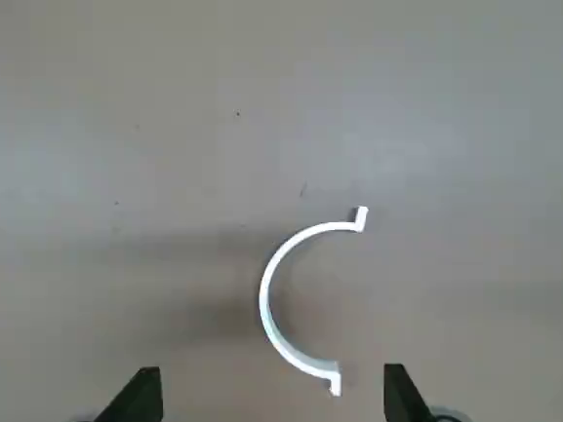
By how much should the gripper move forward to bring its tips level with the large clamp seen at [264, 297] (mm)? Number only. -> 221
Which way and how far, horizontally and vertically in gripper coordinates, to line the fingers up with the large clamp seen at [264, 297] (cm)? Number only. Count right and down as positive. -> (-2.4, 3.4)
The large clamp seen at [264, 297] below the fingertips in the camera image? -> no
